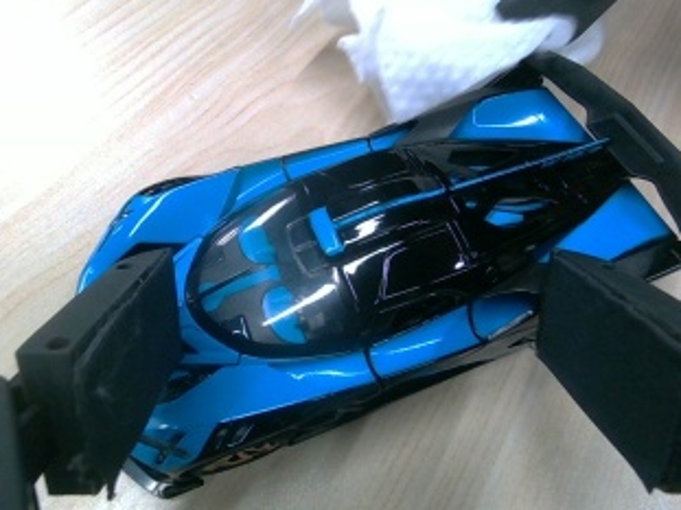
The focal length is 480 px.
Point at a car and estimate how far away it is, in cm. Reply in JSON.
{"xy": [362, 248], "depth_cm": 8.9}
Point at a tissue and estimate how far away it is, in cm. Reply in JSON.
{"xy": [428, 44], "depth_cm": 12.5}
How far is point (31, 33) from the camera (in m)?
0.184
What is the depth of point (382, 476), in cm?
10.7
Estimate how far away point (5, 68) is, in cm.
17.4
